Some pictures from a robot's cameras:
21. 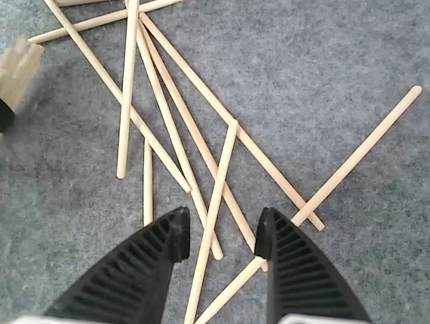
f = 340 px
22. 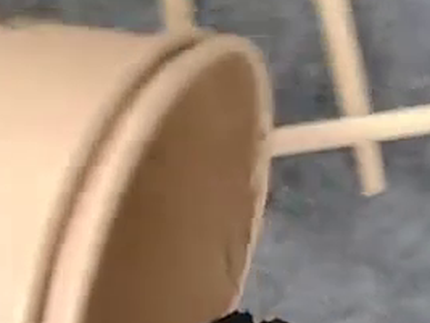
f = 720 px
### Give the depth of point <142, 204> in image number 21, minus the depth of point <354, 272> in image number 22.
43mm.

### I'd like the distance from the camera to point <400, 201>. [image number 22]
164mm.

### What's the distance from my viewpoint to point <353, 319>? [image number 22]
181mm.

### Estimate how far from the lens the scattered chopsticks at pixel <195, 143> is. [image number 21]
222mm.

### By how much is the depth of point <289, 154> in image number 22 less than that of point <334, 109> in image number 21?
52mm.

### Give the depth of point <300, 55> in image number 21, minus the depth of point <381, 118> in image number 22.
73mm.

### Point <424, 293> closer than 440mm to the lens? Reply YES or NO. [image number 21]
YES.

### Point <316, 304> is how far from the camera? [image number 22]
181mm.

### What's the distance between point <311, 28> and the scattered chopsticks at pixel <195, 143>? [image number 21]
110mm.

